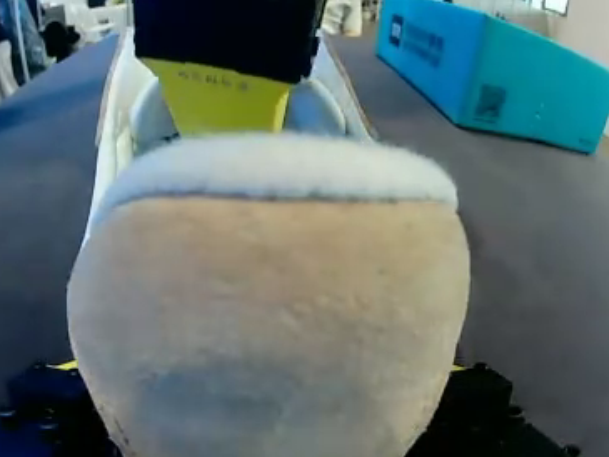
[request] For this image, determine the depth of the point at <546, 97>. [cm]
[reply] 35 cm or so.
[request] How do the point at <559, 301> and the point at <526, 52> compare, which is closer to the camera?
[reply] That would be the point at <559, 301>.
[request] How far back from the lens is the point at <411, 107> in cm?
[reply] Somewhere near 41 cm.
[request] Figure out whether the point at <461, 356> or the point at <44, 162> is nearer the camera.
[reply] It looks like the point at <461, 356> is nearer.
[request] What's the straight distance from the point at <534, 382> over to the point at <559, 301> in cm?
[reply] Around 7 cm.
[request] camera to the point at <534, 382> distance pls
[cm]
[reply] Roughly 14 cm from the viewpoint.
